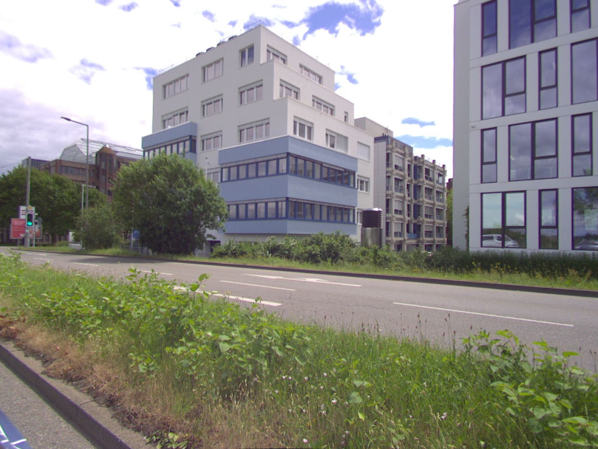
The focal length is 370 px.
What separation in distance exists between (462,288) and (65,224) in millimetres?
68912

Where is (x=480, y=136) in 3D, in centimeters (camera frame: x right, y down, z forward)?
(1015, -481, 2137)

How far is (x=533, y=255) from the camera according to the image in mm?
18951

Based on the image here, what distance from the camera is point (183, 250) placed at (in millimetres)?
21587

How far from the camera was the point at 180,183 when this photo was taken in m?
20.2

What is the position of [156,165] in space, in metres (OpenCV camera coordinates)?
(-7.99, -3.17, 20.54)

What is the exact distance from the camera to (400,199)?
62763 mm

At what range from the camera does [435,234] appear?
73810 mm

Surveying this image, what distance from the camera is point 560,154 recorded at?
19.1 m

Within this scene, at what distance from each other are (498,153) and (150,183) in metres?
20.7

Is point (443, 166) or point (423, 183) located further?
point (443, 166)

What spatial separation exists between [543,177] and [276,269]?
14.8 meters

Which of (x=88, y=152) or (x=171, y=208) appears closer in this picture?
(x=171, y=208)

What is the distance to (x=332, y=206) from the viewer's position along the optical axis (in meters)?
36.2

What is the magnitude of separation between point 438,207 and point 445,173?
7134mm

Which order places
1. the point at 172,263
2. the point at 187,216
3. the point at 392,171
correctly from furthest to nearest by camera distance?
the point at 392,171 > the point at 187,216 > the point at 172,263

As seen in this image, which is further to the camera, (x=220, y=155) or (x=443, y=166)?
(x=443, y=166)

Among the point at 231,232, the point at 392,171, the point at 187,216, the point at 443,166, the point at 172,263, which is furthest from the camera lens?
the point at 443,166

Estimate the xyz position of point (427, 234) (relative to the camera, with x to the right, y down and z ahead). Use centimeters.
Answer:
(2452, 188, 7270)

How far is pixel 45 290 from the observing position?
625 centimetres

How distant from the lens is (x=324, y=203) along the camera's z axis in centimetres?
3506

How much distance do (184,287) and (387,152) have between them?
52988 millimetres

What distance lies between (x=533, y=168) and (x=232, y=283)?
1748 centimetres
